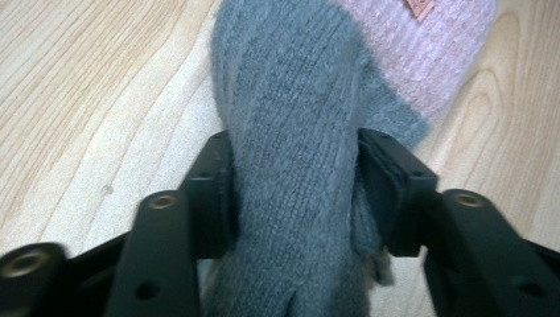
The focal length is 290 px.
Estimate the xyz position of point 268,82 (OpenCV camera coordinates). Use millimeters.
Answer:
(-3, -21, 80)

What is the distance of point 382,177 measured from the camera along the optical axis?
8.1 centimetres

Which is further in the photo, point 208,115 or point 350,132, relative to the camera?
point 208,115

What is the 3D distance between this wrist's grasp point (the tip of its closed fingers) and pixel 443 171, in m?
0.06

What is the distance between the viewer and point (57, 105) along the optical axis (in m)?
0.12

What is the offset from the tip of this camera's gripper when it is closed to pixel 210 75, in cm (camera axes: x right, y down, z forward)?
(-3.6, -3.2, 2.0)

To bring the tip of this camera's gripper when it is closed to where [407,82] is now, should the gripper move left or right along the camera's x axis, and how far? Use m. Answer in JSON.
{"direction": "right", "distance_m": 0.042}

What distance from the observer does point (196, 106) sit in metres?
0.12

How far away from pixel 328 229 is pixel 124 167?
87 millimetres

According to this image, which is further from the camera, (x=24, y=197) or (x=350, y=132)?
(x=24, y=197)

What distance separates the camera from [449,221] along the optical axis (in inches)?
2.47

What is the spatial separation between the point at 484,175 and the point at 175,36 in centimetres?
14.9

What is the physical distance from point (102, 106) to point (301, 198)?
0.10m

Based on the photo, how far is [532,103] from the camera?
0.415ft

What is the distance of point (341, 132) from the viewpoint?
8.1cm

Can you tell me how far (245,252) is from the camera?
7.7cm

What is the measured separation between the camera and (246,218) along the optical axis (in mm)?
78

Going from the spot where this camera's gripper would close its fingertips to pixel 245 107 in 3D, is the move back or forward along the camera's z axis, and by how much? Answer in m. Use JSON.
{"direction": "back", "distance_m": 0.024}

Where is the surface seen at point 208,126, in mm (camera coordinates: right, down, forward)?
(-31, -14, 121)

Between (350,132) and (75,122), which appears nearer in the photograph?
(350,132)

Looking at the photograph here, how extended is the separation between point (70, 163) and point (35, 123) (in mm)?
25

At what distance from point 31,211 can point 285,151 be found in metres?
0.11

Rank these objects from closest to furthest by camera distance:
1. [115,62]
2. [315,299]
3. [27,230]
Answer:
1. [315,299]
2. [27,230]
3. [115,62]

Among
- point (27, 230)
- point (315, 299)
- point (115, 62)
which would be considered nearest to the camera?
point (315, 299)

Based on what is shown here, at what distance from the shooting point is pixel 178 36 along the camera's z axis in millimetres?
133

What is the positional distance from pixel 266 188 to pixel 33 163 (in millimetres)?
104

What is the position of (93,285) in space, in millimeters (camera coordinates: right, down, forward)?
(-40, 28, 61)
